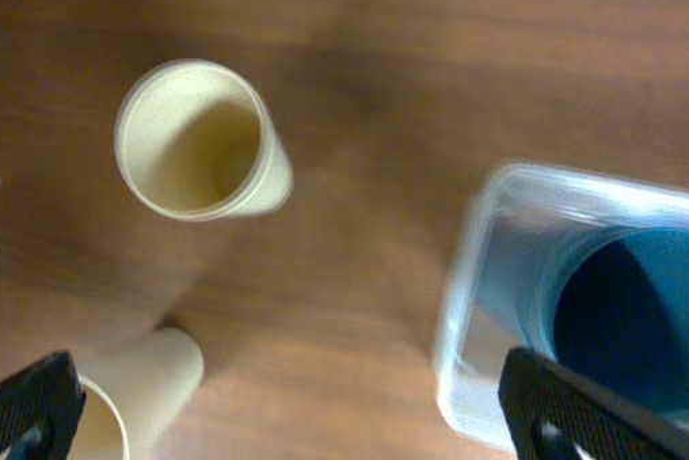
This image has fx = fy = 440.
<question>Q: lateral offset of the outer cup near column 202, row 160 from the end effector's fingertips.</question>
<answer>About 3.2 inches left.</answer>
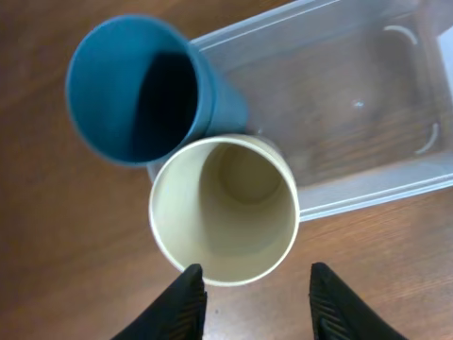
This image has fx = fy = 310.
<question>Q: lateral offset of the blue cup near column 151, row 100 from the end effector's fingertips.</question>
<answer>About 3.7 inches left.</answer>
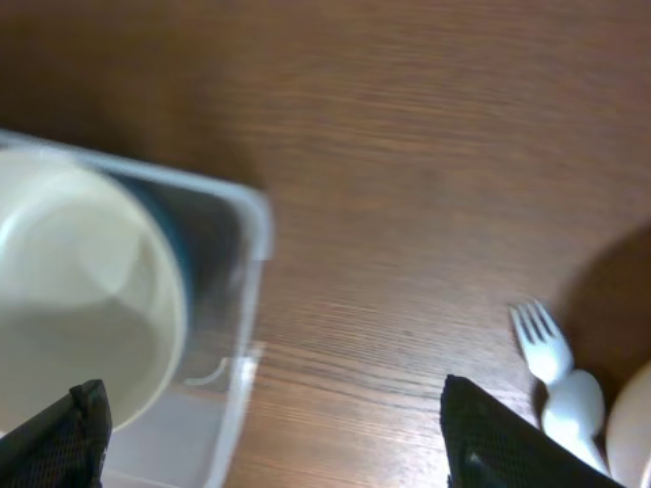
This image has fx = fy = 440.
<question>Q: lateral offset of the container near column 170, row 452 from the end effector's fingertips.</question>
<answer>About 3.0 inches left.</answer>
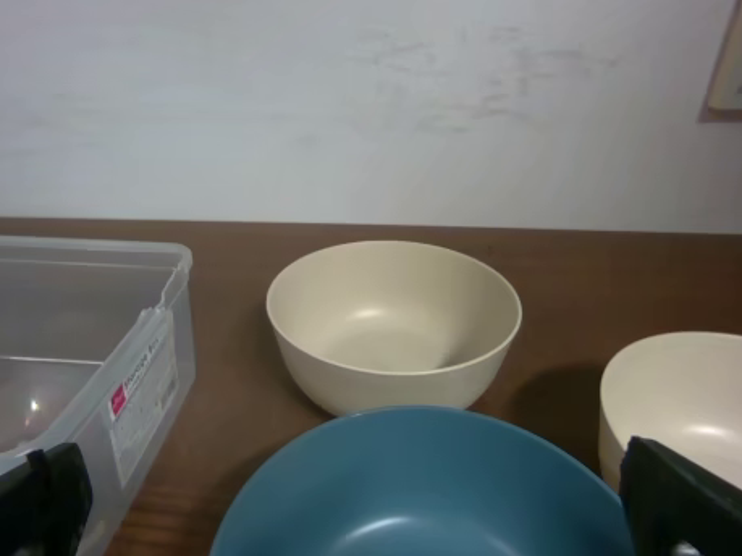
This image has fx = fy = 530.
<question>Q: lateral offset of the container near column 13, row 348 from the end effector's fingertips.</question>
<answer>About 10.0 inches left.</answer>
